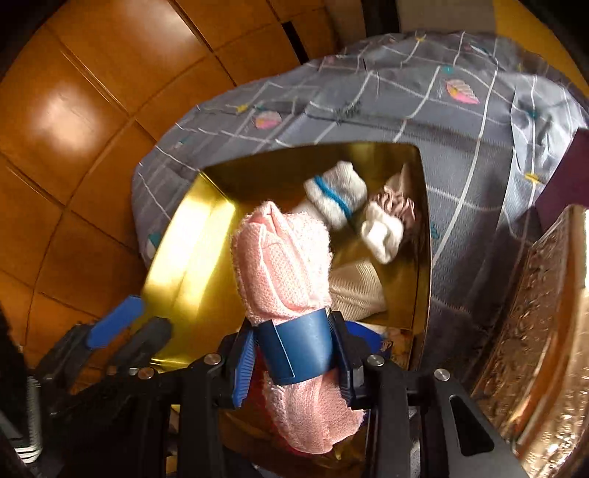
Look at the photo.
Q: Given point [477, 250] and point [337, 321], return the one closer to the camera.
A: Point [337, 321].
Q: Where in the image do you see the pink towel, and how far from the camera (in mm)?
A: [287, 265], 96 mm
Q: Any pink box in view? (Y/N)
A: N.
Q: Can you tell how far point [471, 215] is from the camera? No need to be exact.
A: 163 mm.
